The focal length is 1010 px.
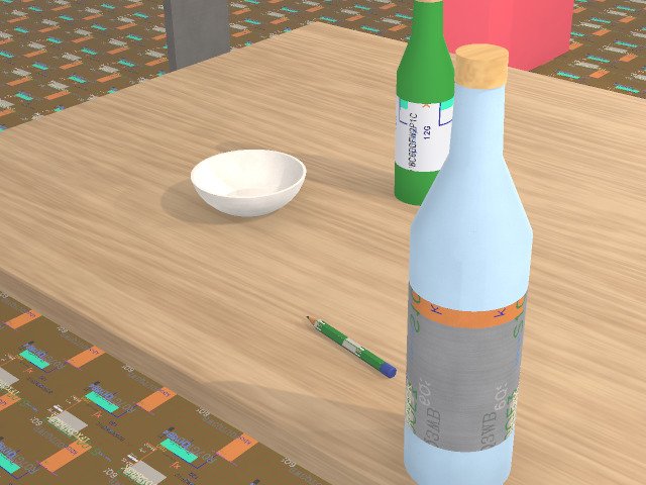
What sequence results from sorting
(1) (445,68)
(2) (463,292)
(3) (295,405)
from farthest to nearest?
(1) (445,68), (3) (295,405), (2) (463,292)

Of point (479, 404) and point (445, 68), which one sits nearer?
point (479, 404)

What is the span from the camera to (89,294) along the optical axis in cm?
92.9

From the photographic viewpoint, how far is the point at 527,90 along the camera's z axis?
1376 millimetres

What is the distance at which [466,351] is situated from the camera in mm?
631

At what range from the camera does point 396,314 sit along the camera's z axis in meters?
0.89

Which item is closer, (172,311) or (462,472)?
(462,472)

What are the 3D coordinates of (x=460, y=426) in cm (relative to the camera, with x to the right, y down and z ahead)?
(9.0, 12.0, 65.9)

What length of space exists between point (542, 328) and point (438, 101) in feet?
0.90

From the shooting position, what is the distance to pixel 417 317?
64.2cm

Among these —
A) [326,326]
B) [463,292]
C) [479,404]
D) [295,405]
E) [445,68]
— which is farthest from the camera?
[445,68]

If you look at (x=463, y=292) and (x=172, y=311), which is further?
(x=172, y=311)

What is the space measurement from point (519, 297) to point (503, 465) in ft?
0.44

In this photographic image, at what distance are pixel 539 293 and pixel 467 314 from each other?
31.9cm

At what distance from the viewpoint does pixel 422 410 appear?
0.67m

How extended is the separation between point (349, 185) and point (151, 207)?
0.716 feet

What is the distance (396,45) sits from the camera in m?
1.56

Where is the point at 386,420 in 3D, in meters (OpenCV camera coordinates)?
(0.048, 0.134, 0.762)

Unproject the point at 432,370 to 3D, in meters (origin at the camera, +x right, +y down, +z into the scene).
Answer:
(0.070, 0.082, 0.648)

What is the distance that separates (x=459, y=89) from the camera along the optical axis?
58.1cm

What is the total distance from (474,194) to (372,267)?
37.4 cm

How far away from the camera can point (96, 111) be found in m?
1.33

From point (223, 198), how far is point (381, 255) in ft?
0.56
